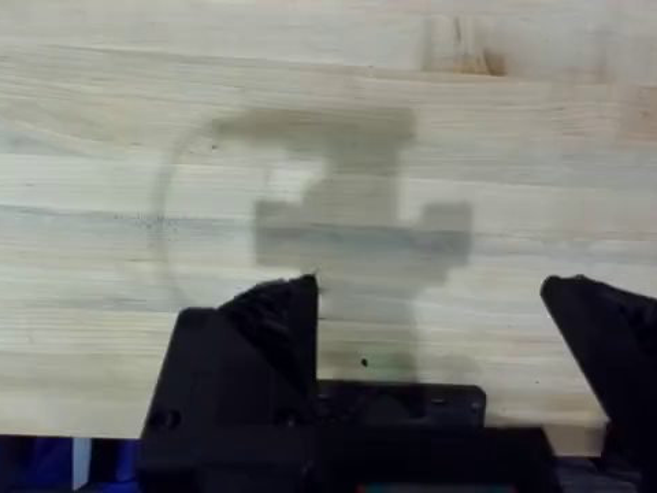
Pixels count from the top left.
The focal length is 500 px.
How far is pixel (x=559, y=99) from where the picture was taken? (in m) 0.443 metres
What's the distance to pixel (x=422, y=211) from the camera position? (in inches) 17.9 inches
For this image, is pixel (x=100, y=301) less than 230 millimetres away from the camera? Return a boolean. false
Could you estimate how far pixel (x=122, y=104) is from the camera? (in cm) 42.9 centimetres
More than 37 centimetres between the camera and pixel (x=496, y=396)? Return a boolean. true
